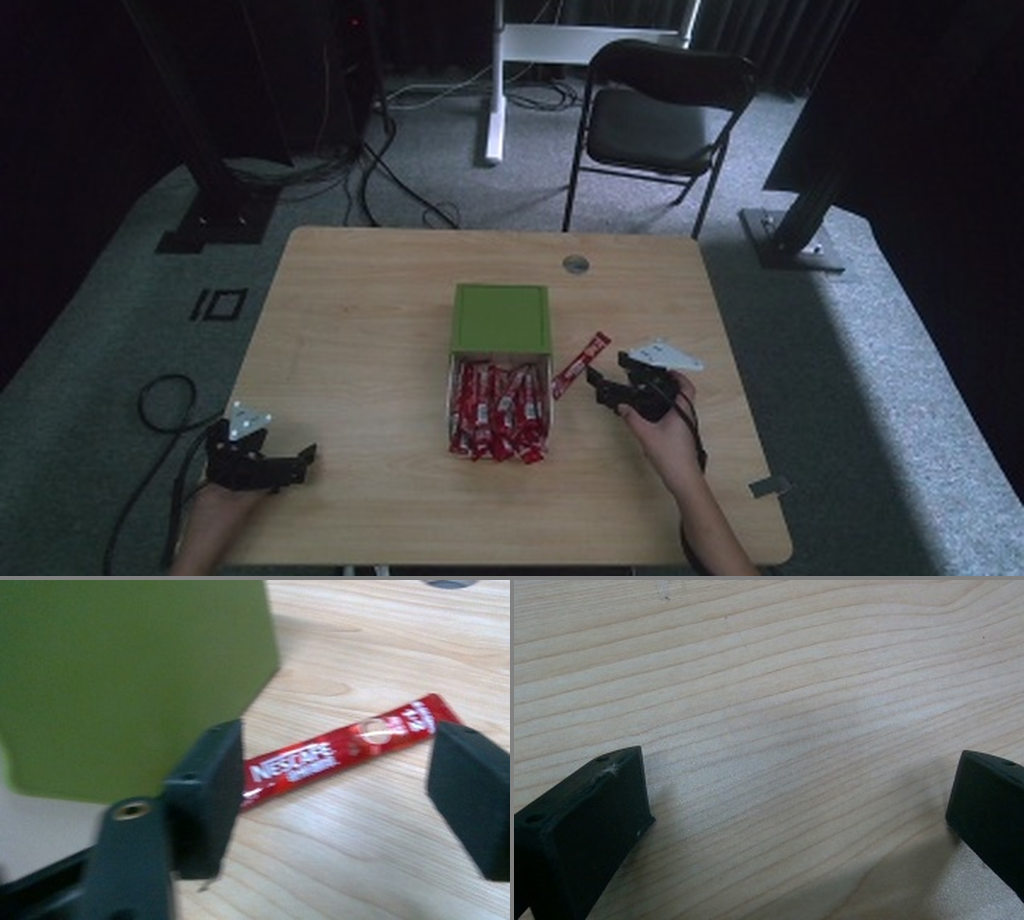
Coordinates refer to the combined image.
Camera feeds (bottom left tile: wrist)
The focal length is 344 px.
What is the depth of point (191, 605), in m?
0.146
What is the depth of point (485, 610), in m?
0.256
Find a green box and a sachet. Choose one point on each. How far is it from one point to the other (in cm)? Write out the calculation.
Green box: pixel (119, 661), depth: about 12.3 cm
Sachet: pixel (347, 748), depth: about 17.0 cm
Gap in the image plane: about 9.5 cm
Depth gap = 17.0 - 12.3 = 4.7 cm
Straight-line distance = sqrt(gap in the image plane^2 + depth gap^2) = sqrt(9.5^2 + 4.7^2) = 10.6 cm
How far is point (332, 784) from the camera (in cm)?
17.1
